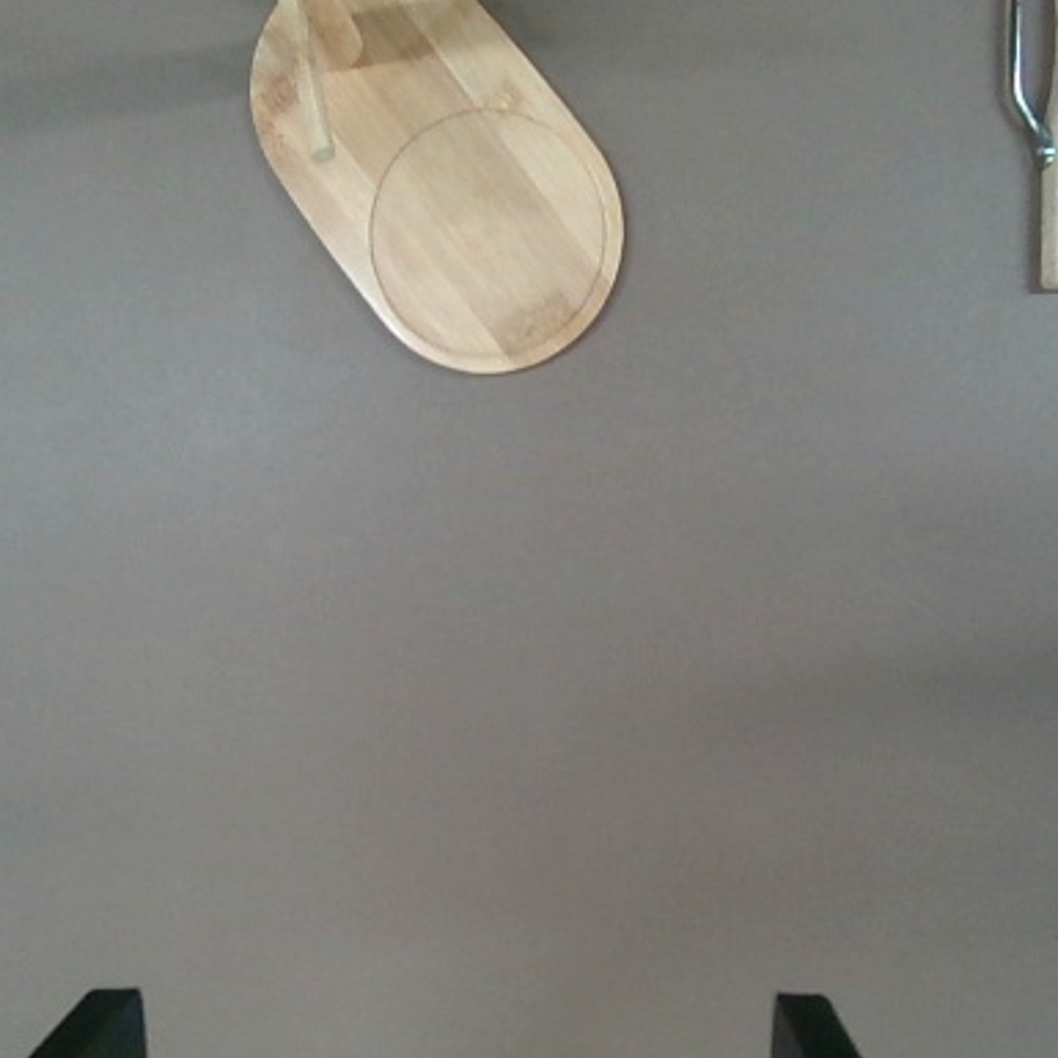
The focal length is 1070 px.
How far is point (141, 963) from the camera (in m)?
0.637
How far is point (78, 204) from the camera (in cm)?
55.2
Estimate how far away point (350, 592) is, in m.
0.587
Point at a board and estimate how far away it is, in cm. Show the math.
Pixel: (435, 160)
Endpoints: (327, 246), (545, 83)
Span in pixels = √((545 − 327)² + (246 − 83)²) = 272 px
Actual span ≈ 13.4 cm
Distance from the camera = focal length × actual span ÷ span in pixels = 1070 × 13.4 ÷ 272 = 52.7 cm
